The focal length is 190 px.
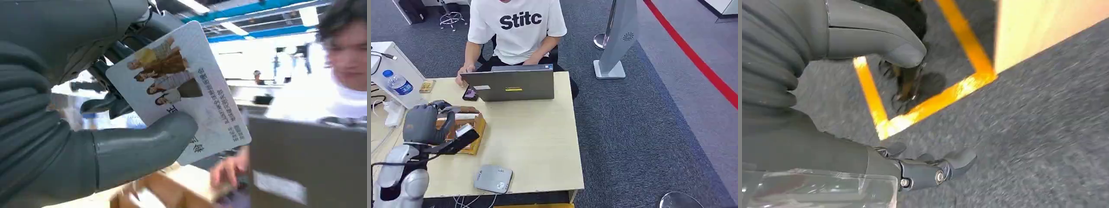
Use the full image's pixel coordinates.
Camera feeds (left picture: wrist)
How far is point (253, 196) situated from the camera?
308 millimetres

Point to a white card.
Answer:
(182,87)
